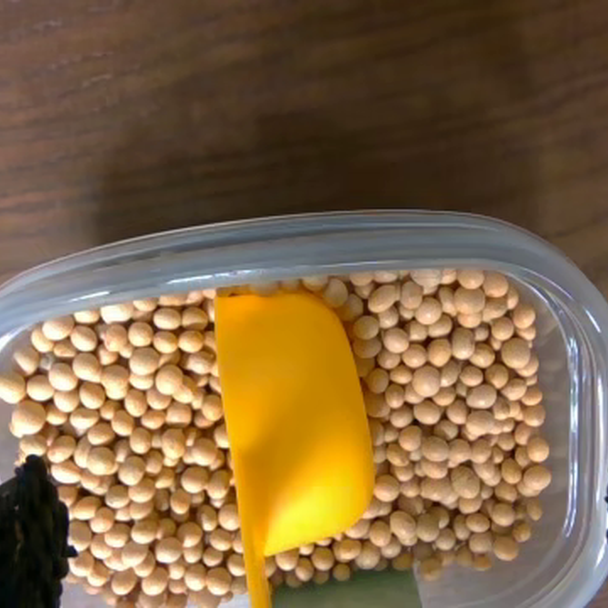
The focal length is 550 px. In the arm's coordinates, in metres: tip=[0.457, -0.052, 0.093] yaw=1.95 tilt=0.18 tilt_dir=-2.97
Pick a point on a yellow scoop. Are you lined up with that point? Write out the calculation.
Yellow scoop: pixel (291, 385)
Where the gripper would land: (312, 417)
Gap right in the picture ≈ -0.005 m
Gap up in the picture ≈ 0.007 m
Picture right, in the arm's axes = (cos(yaw), sin(yaw)) = (cos(1.95), sin(1.95)) = (-0.370, 0.929)
Picture up, in the arm's axes = (-sin(yaw), cos(yaw)) = (-0.929, -0.370)
Move = gap right × picture right + gap up × picture up = -0.005 × (-0.370, 0.929) + 0.007 × (-0.929, -0.370) = (-0.005, -0.007) m
New position = tip + move = (0.457, -0.052) + (-0.005, -0.007) = (0.452, -0.059) m
Length of the move = √((-0.005)² + (-0.007)²) = 0.009 m
Lined up (within 0.02 m)? 0.009 < 0.02, so yes
